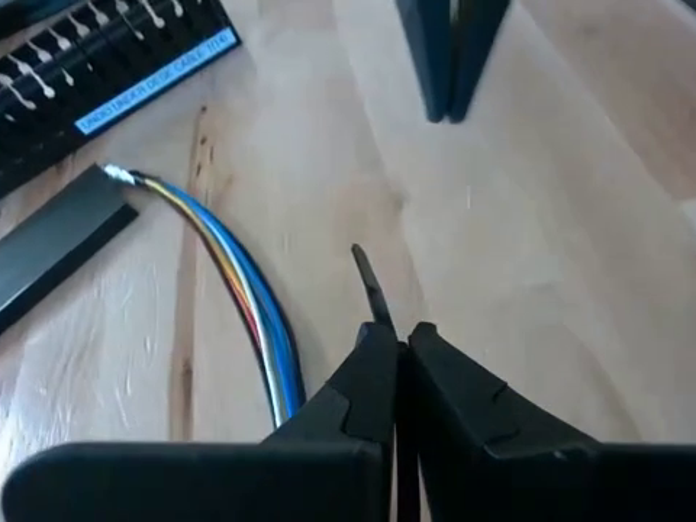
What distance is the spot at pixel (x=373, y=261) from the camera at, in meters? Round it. 0.18 meters
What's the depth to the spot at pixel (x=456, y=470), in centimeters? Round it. 7 centimeters
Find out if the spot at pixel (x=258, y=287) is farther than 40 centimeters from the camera No
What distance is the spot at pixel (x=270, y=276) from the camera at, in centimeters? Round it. 19 centimeters
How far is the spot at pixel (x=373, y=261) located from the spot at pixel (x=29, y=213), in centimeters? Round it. 22 centimeters
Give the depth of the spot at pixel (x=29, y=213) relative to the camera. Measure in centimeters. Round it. 27 centimeters
